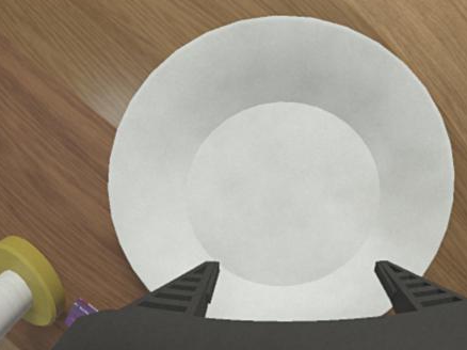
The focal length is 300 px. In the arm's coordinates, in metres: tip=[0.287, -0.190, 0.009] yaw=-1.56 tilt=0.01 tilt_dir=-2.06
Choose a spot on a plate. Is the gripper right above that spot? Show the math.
Plate: at (282, 170)
Spot straight below the gripper: (286, 193)
Gap right in the image ≈ -0.003 m
Gap up in the image ≈ 0.014 m
Image right, in the arm's axes = (cos(yaw), sin(yaw)) = (cos(-1.56), sin(-1.56)) = (0.011, -1.000)
Image up, in the arm's axes = (-sin(yaw), cos(yaw)) = (1.000, 0.011)
Move = gap right · image right + gap up · image up = -0.003 · (0.011, -1.000) + 0.014 · (1.000, 0.011) = (0.014, 0.003) m
Goal = tip + move = (0.287, -0.190) + (0.014, 0.003) = (0.301, -0.187) m
Length of the move = √(0.014² + 0.003²) = 0.014 m
Lined up (within 0.02 m)? 0.014 < 0.02, so yes
